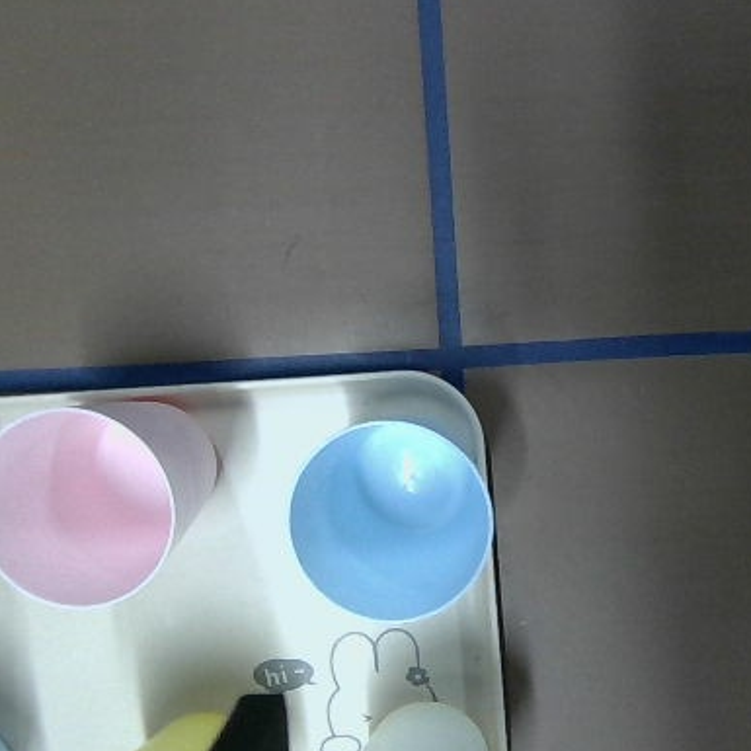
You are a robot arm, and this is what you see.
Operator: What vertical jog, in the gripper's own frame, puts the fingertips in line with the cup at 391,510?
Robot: down: 2.8 centimetres
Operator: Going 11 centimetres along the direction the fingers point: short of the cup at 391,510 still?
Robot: yes
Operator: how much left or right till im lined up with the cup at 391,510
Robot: left: 6.6 centimetres
